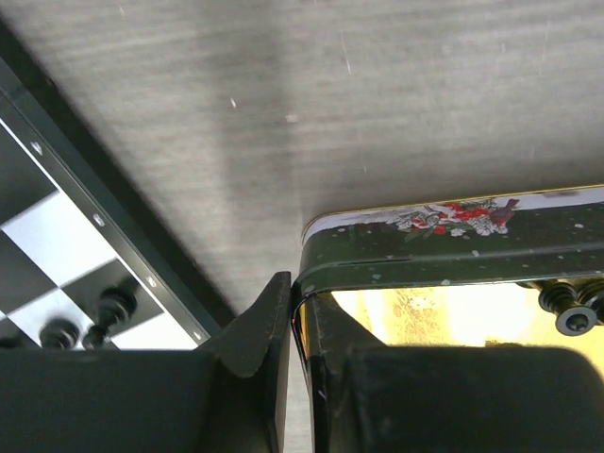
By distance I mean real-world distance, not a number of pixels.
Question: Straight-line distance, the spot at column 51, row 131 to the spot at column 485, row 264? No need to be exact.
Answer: 15 centimeters

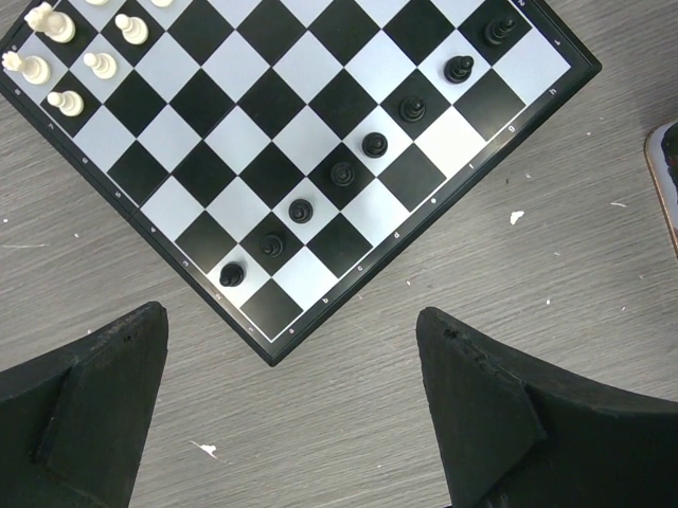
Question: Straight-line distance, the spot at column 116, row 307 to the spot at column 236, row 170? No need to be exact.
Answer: 14 centimeters

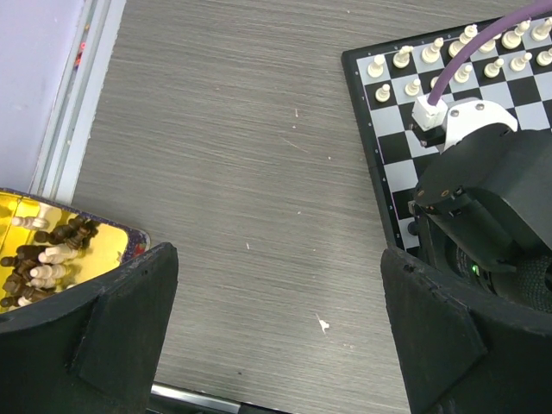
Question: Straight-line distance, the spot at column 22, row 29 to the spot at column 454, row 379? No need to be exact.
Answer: 54 centimeters

